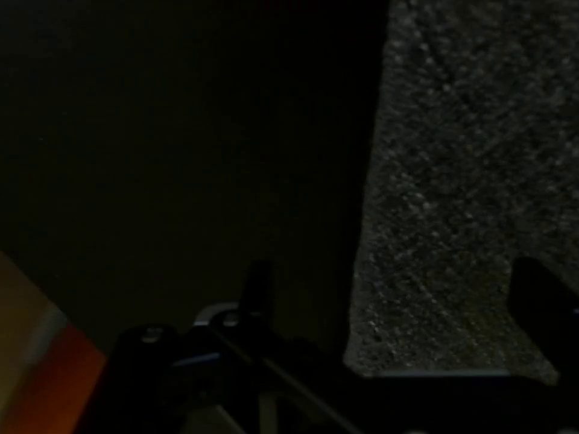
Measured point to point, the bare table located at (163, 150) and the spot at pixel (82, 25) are 59 mm apart.
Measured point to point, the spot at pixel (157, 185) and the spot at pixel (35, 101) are 61 mm apart.
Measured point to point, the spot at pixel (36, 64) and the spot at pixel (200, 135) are 71 mm apart.
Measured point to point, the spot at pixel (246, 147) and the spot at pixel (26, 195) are 110 mm apart.
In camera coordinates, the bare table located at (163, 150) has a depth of 210 mm.
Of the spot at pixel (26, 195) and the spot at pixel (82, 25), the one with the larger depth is the spot at pixel (26, 195).
